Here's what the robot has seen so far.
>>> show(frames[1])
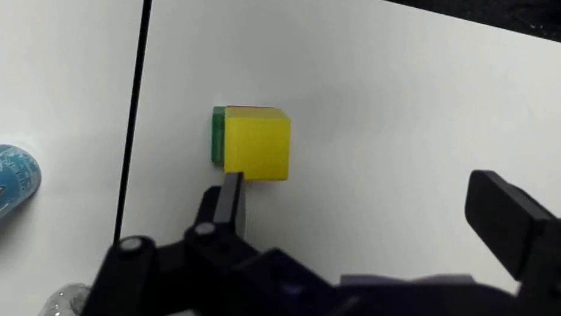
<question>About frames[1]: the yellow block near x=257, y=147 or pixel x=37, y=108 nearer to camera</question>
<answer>the yellow block near x=257, y=147</answer>
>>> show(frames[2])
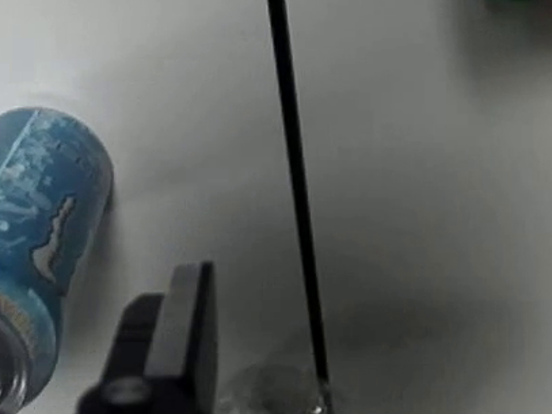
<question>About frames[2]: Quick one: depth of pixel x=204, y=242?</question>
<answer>46.0 centimeters</answer>
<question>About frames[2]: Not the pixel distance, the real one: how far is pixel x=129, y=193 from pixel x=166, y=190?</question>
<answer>1.8 centimeters</answer>
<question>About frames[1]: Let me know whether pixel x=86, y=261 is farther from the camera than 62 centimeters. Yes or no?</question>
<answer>no</answer>
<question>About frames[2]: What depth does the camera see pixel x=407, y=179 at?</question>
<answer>45.0 centimeters</answer>
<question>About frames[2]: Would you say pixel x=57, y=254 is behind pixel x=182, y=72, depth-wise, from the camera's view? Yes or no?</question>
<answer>no</answer>
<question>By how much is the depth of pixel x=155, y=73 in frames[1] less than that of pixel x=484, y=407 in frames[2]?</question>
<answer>8.2 centimeters</answer>
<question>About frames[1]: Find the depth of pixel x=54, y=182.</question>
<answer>44.8 centimeters</answer>
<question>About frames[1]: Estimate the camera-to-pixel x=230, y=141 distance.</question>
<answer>30.7 centimeters</answer>
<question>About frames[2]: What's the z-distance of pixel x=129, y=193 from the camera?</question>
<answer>44.7 centimeters</answer>
